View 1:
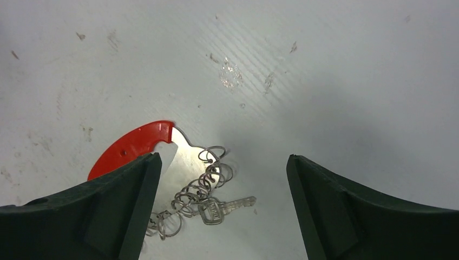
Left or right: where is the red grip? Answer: Left.
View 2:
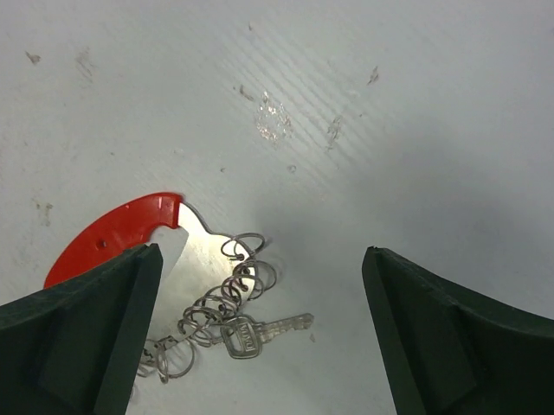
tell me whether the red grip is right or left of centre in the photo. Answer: Left.
